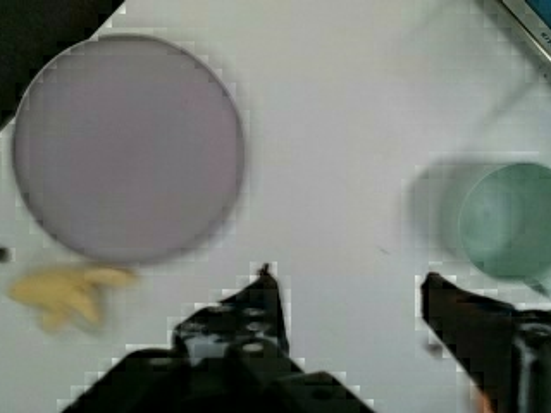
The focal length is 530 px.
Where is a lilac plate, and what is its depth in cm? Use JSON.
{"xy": [128, 147], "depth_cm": 52.3}
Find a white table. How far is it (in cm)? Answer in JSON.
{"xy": [334, 110], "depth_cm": 56.1}
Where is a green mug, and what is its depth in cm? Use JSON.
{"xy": [520, 221], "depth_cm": 54.9}
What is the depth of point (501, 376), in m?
0.131
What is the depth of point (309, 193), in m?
0.558
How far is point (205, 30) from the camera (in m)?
0.556
